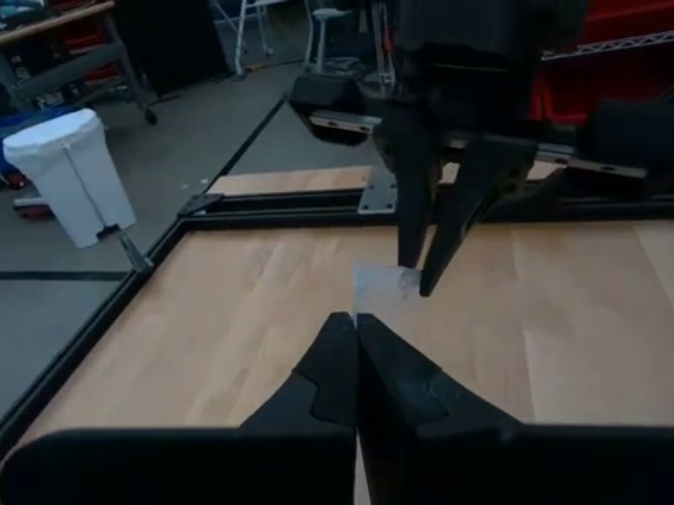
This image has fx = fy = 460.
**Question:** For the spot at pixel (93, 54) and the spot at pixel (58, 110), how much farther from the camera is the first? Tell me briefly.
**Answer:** Approximately 0.69 m.

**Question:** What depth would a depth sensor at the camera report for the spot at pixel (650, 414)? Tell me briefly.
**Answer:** 0.36 m or so.

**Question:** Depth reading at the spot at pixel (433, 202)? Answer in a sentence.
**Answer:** It's about 0.24 m away.

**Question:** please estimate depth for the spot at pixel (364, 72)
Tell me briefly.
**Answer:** Looks like 2.84 m.

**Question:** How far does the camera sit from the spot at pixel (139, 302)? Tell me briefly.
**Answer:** Roughly 0.58 m from the viewpoint.

